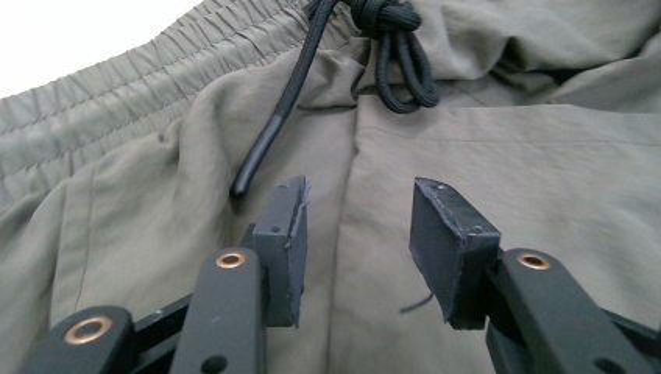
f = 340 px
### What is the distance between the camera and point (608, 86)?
Roughly 159 mm from the viewpoint.

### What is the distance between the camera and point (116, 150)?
Roughly 127 mm from the viewpoint.

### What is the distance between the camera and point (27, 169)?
Roughly 132 mm from the viewpoint.

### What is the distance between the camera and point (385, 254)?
Roughly 133 mm from the viewpoint.

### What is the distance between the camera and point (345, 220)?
Roughly 139 mm from the viewpoint.

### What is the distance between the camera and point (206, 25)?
Roughly 162 mm from the viewpoint.

